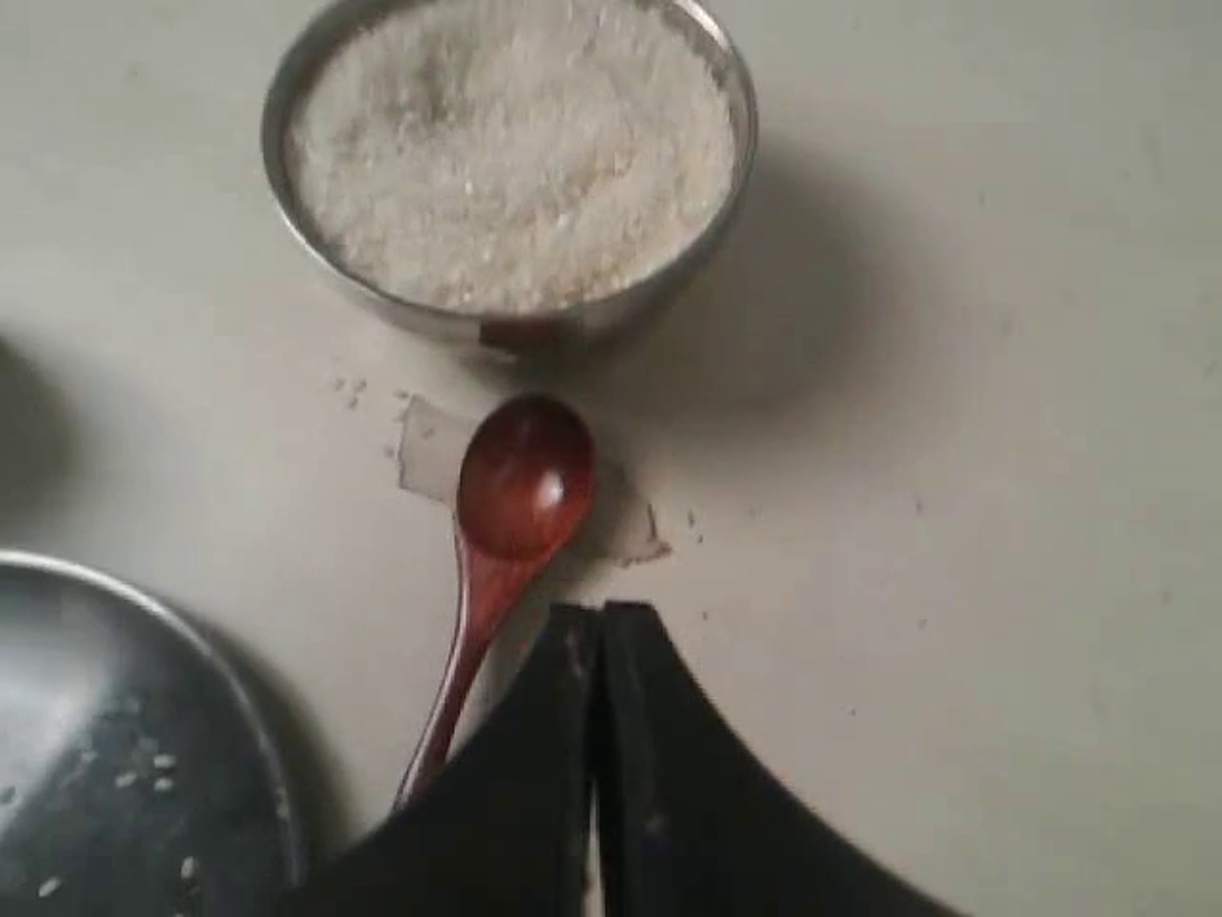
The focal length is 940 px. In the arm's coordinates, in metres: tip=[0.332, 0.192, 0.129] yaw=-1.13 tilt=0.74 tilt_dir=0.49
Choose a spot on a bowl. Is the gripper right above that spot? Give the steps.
Bowl: pixel (569, 325)
Spot straight below the gripper: (617, 736)
Error right in the image ≈ -0.012 m
Error up in the image ≈ 0.099 m
Image right, in the arm's axes = (cos(yaw), sin(yaw)) = (cos(-1.13), sin(-1.13)) = (0.427, -0.904)
Image up, in the arm's axes = (-sin(yaw), cos(yaw)) = (0.904, 0.427)
Move = error right × image right + error up × image up = -0.012 × (0.427, -0.904) + 0.099 × (0.904, 0.427) = (0.084, 0.053) m
New position = tip + move = (0.332, 0.192) + (0.084, 0.053) = (0.416, 0.245) m
Length of the move = √(0.084² + 0.053²) = 0.099 m
Lined up (within 0.02 m)? 0.099 ≥ 0.02, so no
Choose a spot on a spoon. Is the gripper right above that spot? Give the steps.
Spoon: pixel (524, 505)
Spot straight below the gripper: (617, 736)
Error right in the image ≈ -0.027 m
Error up in the image ≈ 0.064 m
Image right, in the arm's axes = (cos(yaw), sin(yaw)) = (cos(-1.13), sin(-1.13)) = (0.427, -0.904)
Image up, in the arm's axes = (-sin(yaw), cos(yaw)) = (0.904, 0.427)
Move = error right × image right + error up × image up = -0.027 × (0.427, -0.904) + 0.064 × (0.904, 0.427) = (0.046, 0.052) m
New position = tip + move = (0.332, 0.192) + (0.046, 0.052) = (0.378, 0.244) m
Length of the move = √(0.046² + 0.052²) = 0.069 m
Lined up (within 0.02 m)? 0.069 ≥ 0.02, so no
